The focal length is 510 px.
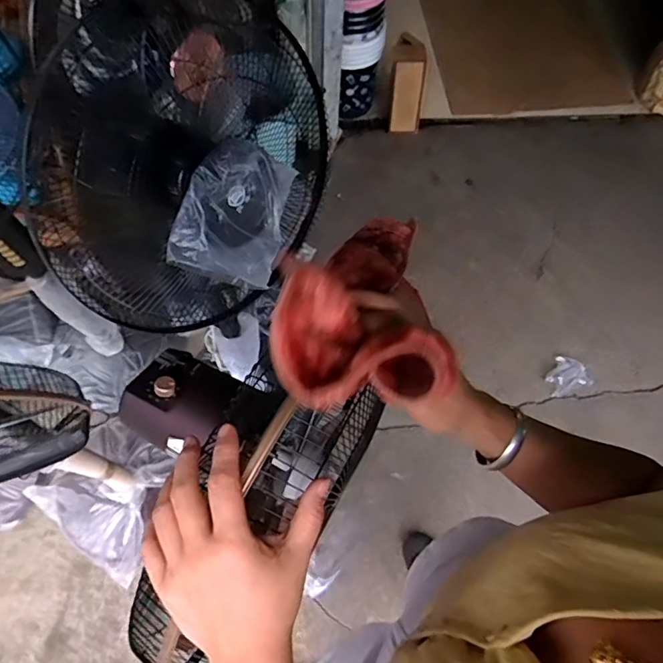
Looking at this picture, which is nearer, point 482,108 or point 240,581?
point 240,581

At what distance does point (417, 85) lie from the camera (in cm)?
179.4

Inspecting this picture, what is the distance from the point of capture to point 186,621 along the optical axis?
1.062 feet

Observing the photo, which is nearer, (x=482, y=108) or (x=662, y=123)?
(x=662, y=123)

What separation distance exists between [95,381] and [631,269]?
1778mm

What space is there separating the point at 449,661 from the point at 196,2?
910 mm

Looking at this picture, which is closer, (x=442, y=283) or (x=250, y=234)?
(x=250, y=234)

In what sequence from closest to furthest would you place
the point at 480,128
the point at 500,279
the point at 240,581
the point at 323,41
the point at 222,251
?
the point at 240,581 → the point at 222,251 → the point at 323,41 → the point at 500,279 → the point at 480,128

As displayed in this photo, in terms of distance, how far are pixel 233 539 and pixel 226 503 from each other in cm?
2.2

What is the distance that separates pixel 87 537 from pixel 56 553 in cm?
10.1

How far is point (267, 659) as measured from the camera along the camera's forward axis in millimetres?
309

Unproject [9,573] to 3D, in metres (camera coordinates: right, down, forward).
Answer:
(-0.822, 0.619, 1.305)

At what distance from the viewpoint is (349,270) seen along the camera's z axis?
0.408 meters

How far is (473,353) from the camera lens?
5.016 feet

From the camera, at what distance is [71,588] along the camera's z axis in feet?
4.253

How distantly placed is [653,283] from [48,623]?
2046 millimetres

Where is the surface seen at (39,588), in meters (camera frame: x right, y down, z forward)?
(-0.741, 0.651, 1.295)

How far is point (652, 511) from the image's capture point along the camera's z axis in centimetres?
29.4

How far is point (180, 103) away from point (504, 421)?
2.479 ft

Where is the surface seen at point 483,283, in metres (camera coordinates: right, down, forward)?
(0.494, -0.155, 1.661)

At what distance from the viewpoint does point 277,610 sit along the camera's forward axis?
1.044ft

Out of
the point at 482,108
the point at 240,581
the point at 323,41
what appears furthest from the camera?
the point at 482,108

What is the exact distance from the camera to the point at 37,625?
1263 mm
